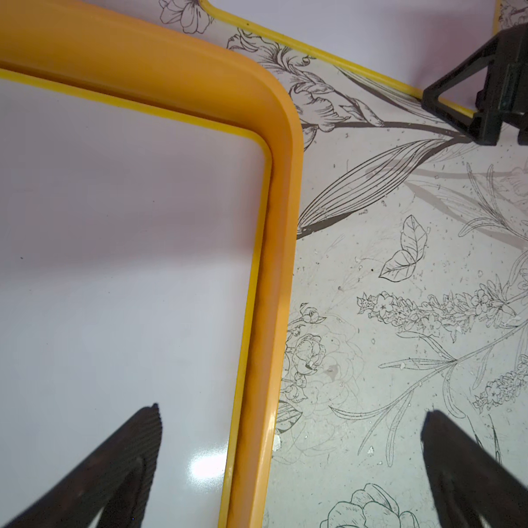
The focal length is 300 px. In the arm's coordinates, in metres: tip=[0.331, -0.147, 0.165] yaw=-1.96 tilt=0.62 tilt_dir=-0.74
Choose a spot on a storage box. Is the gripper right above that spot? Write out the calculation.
Storage box: pixel (280, 273)
Where the gripper would land: (251, 351)
Error right in the picture ≈ 0.012 m
Error up in the picture ≈ 0.052 m
Picture right, in the arm's axes = (cos(yaw), sin(yaw)) = (cos(-1.96), sin(-1.96)) = (-0.379, -0.925)
Picture up, in the arm's axes = (-sin(yaw), cos(yaw)) = (0.925, -0.379)
Move = error right × picture right + error up × picture up = 0.012 × (-0.379, -0.925) + 0.052 × (0.925, -0.379) = (0.044, -0.031) m
New position = tip + move = (0.331, -0.147) + (0.044, -0.031) = (0.375, -0.178) m
Length of the move = √(0.044² + (-0.031)²) = 0.054 m
Lined up (within 0.02 m)? 0.054 ≥ 0.02, so no
